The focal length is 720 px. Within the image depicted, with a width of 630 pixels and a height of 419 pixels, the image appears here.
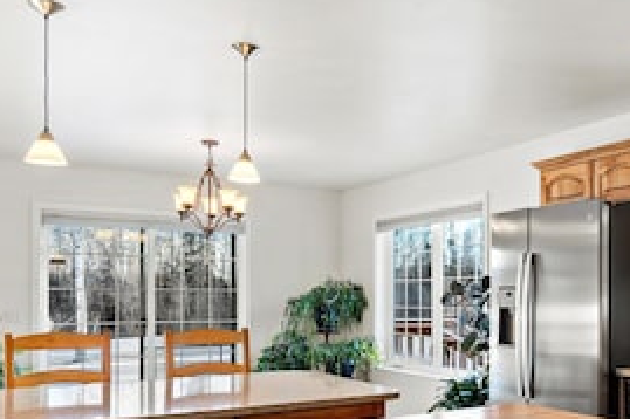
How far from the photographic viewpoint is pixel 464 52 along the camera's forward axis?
11.4 feet

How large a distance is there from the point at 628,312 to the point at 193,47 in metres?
2.51

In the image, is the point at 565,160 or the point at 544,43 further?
the point at 565,160

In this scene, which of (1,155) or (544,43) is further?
(1,155)

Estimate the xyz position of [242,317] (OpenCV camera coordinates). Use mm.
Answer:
(-673, 1071, 7251)

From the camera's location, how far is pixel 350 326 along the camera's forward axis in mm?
7264

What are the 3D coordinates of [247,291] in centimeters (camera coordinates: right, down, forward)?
(-62, 82, 726)

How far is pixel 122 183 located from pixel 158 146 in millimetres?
1182

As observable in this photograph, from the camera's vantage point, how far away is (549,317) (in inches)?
149

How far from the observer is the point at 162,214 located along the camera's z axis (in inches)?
275

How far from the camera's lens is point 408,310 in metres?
6.71

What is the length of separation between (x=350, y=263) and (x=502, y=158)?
247 centimetres

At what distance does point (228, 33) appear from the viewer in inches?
135

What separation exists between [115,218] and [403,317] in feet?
8.91

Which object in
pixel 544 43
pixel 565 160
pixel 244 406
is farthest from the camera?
pixel 565 160

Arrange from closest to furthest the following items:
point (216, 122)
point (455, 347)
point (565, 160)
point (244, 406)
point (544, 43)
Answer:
point (244, 406), point (544, 43), point (565, 160), point (216, 122), point (455, 347)

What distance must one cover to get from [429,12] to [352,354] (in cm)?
422

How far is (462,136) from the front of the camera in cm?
520

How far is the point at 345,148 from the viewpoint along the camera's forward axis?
575 centimetres

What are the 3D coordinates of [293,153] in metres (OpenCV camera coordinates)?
(-0.13, -0.43, 5.98)

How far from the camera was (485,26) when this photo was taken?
10.3ft

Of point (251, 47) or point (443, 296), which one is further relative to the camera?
point (443, 296)

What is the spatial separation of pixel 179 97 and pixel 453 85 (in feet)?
5.25
